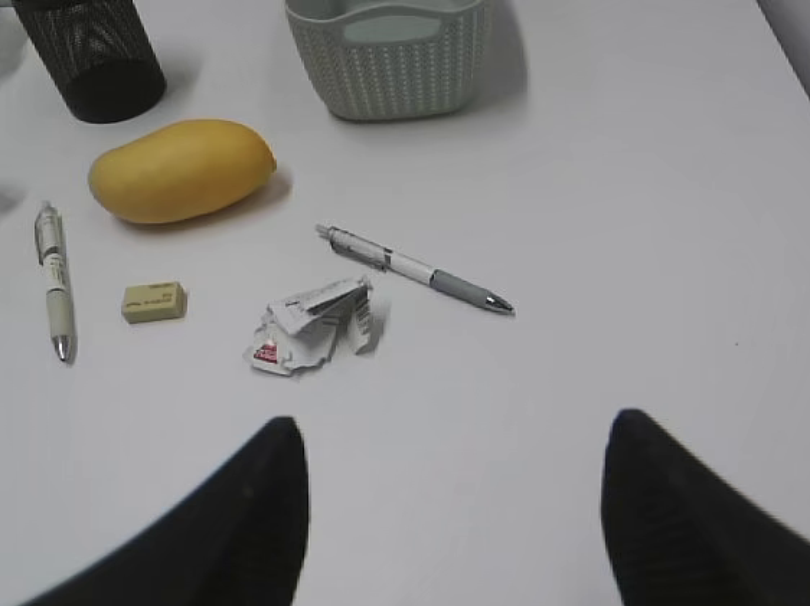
Question: side-to-side offset of the silver pen seen at <350, 245> from fingertips
Give it in metres. Count right as positive.
Answer: -0.062

Question: What's the lateral misalignment of the eraser seen at <159, 301> relative to the jaws? Give it in metres. Positive means right.
Answer: -0.174

Question: how far do the fingers have to go forward to get to the eraser seen at <159, 301>
Give it in metres.
Answer: 0.299

